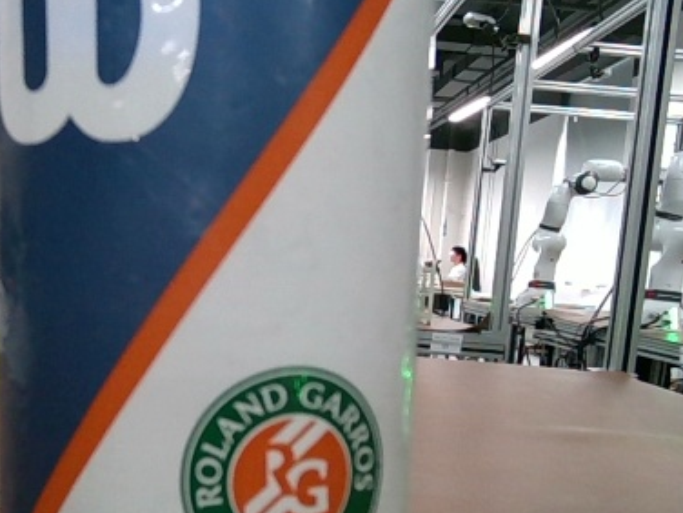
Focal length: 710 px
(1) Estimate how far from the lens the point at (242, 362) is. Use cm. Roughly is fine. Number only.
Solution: 9
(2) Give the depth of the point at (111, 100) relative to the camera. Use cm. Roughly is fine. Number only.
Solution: 8
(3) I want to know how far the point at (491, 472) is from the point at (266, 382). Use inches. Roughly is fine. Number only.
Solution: 20
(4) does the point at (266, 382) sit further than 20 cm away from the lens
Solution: No
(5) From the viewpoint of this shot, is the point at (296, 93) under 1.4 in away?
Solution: No
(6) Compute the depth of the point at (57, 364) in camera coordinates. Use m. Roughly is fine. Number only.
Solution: 0.09
